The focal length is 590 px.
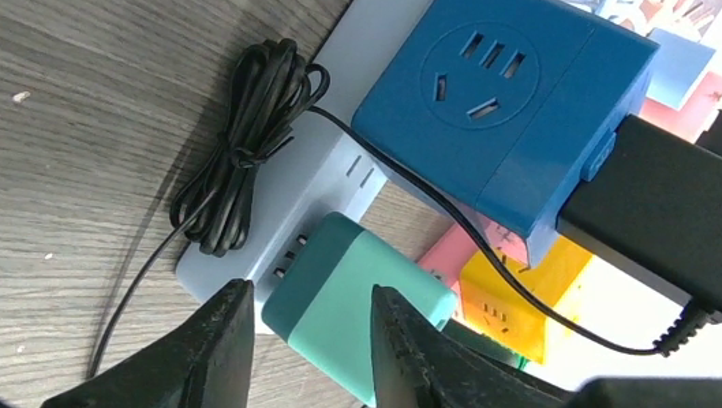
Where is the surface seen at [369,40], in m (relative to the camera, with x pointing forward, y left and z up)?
(0.184, -0.002, 0.050)

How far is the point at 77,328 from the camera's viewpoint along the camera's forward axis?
16.6cm

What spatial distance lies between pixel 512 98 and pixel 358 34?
0.055m

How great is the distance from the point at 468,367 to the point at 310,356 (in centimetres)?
9.0

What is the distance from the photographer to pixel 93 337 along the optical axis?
6.85 inches

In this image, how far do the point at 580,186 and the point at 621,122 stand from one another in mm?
20

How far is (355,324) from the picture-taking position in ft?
0.548

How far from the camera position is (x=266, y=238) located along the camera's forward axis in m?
0.177

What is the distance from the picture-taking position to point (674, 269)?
15.2 cm

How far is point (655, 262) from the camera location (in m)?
0.154

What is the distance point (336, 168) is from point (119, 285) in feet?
0.245

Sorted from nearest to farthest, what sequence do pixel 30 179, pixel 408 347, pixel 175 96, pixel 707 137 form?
pixel 408 347 < pixel 30 179 < pixel 175 96 < pixel 707 137

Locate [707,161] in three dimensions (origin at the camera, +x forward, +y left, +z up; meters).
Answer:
(0.157, -0.088, 0.011)

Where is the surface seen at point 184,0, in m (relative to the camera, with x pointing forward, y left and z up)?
(0.139, 0.042, 0.049)

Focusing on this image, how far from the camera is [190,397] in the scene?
0.249 feet

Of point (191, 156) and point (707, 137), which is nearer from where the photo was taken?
point (191, 156)

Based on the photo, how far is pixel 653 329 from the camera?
0.822 metres

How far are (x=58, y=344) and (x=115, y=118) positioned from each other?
2.81 inches

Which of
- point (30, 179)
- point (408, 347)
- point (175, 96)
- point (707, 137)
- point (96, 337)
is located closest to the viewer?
point (408, 347)

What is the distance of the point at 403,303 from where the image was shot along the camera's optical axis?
0.401 feet

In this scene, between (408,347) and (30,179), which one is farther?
(30,179)

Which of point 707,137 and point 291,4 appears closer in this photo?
point 291,4
